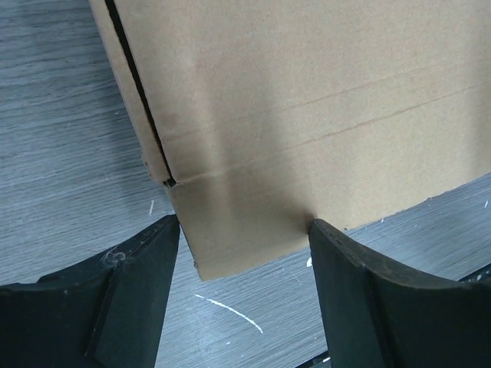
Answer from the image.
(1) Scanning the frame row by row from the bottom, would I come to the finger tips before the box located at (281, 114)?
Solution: yes
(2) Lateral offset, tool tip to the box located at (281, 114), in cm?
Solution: right by 1.7
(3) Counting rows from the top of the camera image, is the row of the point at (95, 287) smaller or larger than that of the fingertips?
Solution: larger
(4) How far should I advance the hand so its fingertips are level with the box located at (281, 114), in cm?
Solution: 2.0
